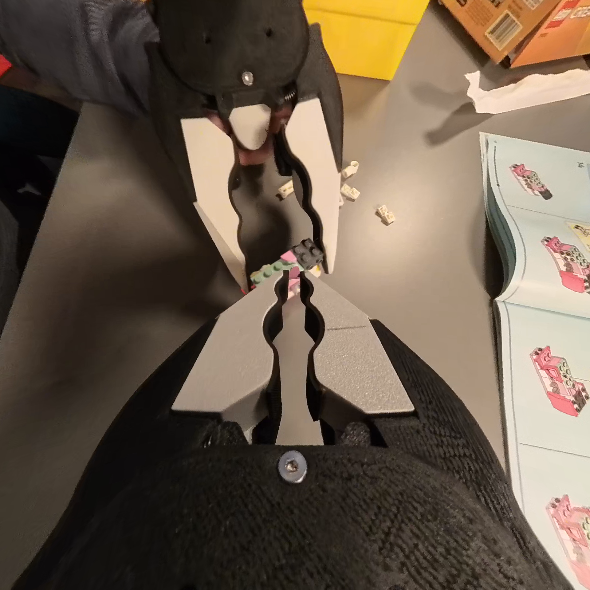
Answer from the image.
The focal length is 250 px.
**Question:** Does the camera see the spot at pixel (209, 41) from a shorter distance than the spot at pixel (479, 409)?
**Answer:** yes

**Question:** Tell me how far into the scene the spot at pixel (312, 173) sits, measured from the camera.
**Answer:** around 14.8 centimeters

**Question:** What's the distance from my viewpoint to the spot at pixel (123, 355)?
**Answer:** around 17.1 centimeters

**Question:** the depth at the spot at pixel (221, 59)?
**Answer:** around 12.2 centimeters

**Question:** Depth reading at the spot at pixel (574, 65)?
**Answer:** around 31.1 centimeters

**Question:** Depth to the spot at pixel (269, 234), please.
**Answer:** around 20.8 centimeters

